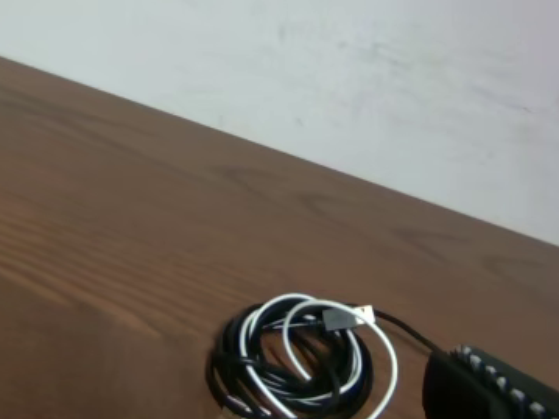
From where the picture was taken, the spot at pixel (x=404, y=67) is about 56.0 cm away.
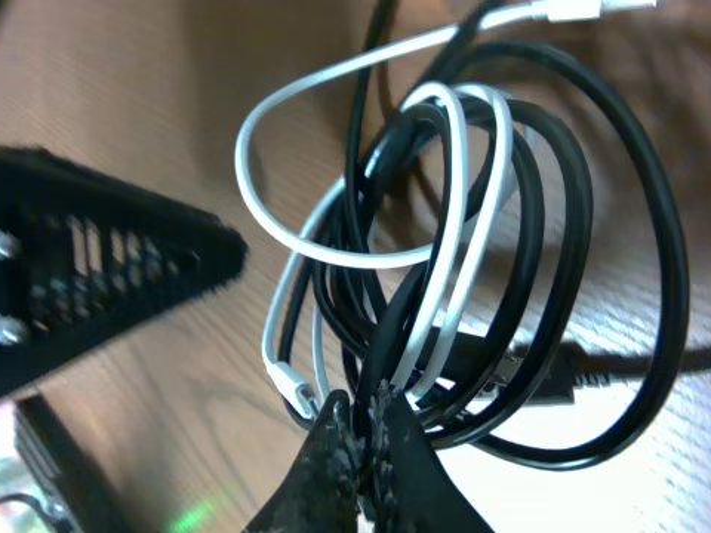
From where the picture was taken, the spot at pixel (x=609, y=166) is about 12.7 cm away.
